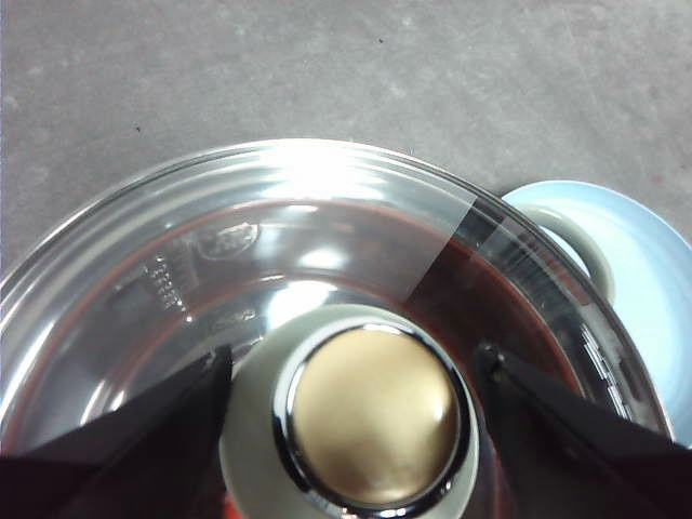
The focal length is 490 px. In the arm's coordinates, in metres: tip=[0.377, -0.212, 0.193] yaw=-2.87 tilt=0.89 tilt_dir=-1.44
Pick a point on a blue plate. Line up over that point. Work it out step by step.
Blue plate: at (647, 258)
Spot straight below the gripper: (353, 359)
Error right in the image ≈ 0.270 m
Error up in the image ≈ 0.155 m
Image right, in the arm's axes = (cos(yaw), sin(yaw)) = (cos(-2.87), sin(-2.87)) = (-0.963, -0.268)
Image up, in the arm's axes = (-sin(yaw), cos(yaw)) = (0.268, -0.963)
Move = error right × image right + error up × image up = 0.270 × (-0.963, -0.268) + 0.155 × (0.268, -0.963) = (-0.218, -0.222) m
Goal = tip + move = (0.377, -0.212) + (-0.218, -0.222) = (0.159, -0.434) m
Distance to move = √((-0.218)² + (-0.222)²) = 0.311 m
Lined up before the move (within 0.02 m)? 0.311 ≥ 0.02, so no
